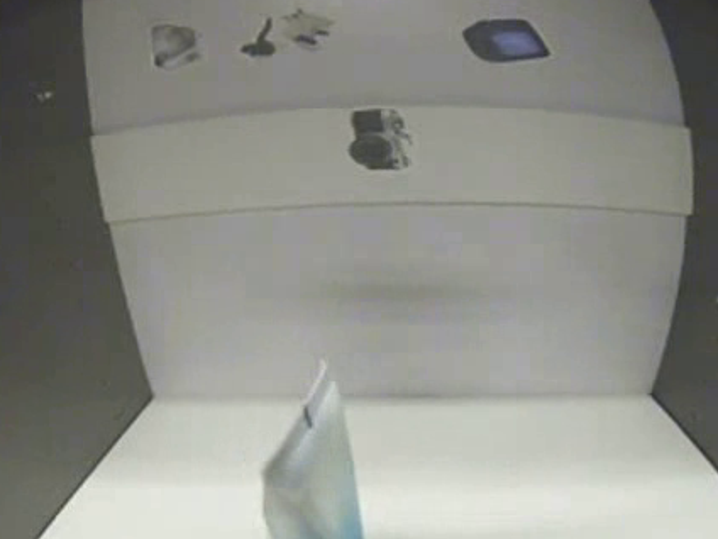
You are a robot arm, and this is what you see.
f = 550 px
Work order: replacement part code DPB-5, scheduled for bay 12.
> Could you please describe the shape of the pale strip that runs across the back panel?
It is a long, roughly rectangular band that looks slightly curved.
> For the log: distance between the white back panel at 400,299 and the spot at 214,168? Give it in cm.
About 16.9 centimeters.
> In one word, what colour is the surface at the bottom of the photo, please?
White
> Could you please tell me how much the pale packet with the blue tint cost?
I can't tell from the photo.
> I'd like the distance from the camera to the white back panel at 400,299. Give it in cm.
Approximately 39.9 centimeters.
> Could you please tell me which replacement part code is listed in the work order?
The replacement part code listed is DPB-5.
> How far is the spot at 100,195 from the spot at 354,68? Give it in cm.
It's about 21.1 centimeters.
